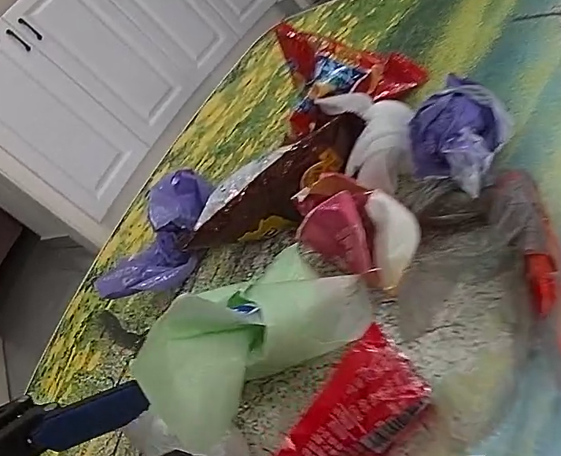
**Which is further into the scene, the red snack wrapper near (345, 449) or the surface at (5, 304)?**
The surface at (5, 304)

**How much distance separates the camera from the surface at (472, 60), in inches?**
9.9 in

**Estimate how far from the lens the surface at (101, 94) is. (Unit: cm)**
173.4 cm

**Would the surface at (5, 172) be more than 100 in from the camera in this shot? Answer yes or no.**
No

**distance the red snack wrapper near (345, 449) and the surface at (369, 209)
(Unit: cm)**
8.9 cm

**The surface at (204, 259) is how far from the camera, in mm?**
289 mm

